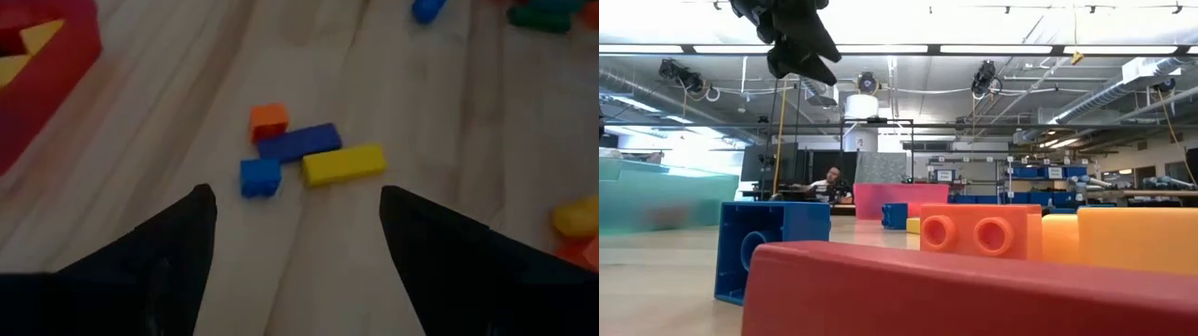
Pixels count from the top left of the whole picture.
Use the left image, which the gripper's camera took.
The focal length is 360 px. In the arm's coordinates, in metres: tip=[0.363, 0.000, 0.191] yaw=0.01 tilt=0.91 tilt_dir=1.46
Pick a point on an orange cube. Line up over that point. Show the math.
Orange cube: at (268, 119)
Going straight down, the gripper lands at: (247, 297)
Offset right in the picture: about 0.010 m
Offset up in the picture: about 0.139 m
Picture right, in the arm's axes = (cos(yaw), sin(yaw)) = (cos(0.01), sin(0.01)) = (1.000, 0.010)
Picture up, in the arm's axes = (-sin(yaw), cos(yaw)) = (-0.010, 1.000)
Move = offset right * picture right + offset up * picture up = 0.010 * (1.000, 0.010) + 0.139 * (-0.010, 1.000) = (0.009, 0.139) m
New position = tip + move = (0.363, 0.000) + (0.009, 0.139) = (0.372, 0.139) m
Distance to move = sqrt(0.009^2 + 0.139^2) = 0.139 m
Lined up before the move (within 0.02 m)? 0.139 >= 0.02, so no
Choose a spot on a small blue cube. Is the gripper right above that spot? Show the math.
Small blue cube: at (259, 174)
Going straight down, the gripper lands at: (247, 297)
Offset right in the picture: about 0.004 m
Offset up in the picture: about 0.087 m
Picture right, in the arm's axes = (cos(yaw), sin(yaw)) = (cos(0.01), sin(0.01)) = (1.000, 0.010)
Picture up, in the arm's axes = (-sin(yaw), cos(yaw)) = (-0.010, 1.000)
Move = offset right * picture right + offset up * picture up = 0.004 * (1.000, 0.010) + 0.087 * (-0.010, 1.000) = (0.003, 0.087) m
New position = tip + move = (0.363, 0.000) + (0.003, 0.087) = (0.366, 0.087) m
Distance to move = sqrt(0.003^2 + 0.087^2) = 0.087 m
Lined up (within 0.02 m)? 0.087 >= 0.02, so no
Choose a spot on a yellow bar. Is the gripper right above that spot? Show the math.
Yellow bar: at (344, 164)
Going straight down, the gripper lands at: (247, 297)
Offset right in the picture: about 0.081 m
Offset up in the picture: about 0.108 m
Picture right, in the arm's axes = (cos(yaw), sin(yaw)) = (cos(0.01), sin(0.01)) = (1.000, 0.010)
Picture up, in the arm's axes = (-sin(yaw), cos(yaw)) = (-0.010, 1.000)
Move = offset right * picture right + offset up * picture up = 0.081 * (1.000, 0.010) + 0.108 * (-0.010, 1.000) = (0.080, 0.109) m
New position = tip + move = (0.363, 0.000) + (0.080, 0.109) = (0.443, 0.109) m
Distance to move = sqrt(0.080^2 + 0.109^2) = 0.135 m
Lined up (within 0.02 m)? 0.135 >= 0.02, so no
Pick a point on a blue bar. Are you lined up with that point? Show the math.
Blue bar: at (298, 141)
Going straight down, the gripper lands at: (247, 297)
Offset right in the picture: about 0.040 m
Offset up in the picture: about 0.130 m
Picture right, in the arm's axes = (cos(yaw), sin(yaw)) = (cos(0.01), sin(0.01)) = (1.000, 0.010)
Picture up, in the arm's axes = (-sin(yaw), cos(yaw)) = (-0.010, 1.000)
Move = offset right * picture right + offset up * picture up = 0.040 * (1.000, 0.010) + 0.130 * (-0.010, 1.000) = (0.039, 0.130) m
New position = tip + move = (0.363, 0.000) + (0.039, 0.130) = (0.402, 0.130) m
Distance to move = sqrt(0.039^2 + 0.130^2) = 0.136 m
Lined up (within 0.02 m)? 0.136 >= 0.02, so no
